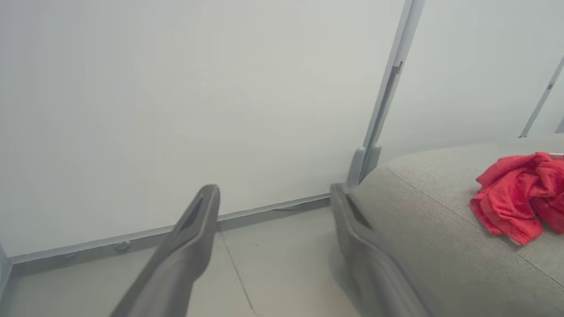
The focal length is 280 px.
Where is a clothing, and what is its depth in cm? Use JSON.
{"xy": [540, 186], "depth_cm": 38.7}
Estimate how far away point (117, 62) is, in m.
0.477
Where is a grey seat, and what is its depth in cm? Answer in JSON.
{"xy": [540, 300], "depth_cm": 34.3}
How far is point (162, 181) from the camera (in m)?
0.635
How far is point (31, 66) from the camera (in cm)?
42.2
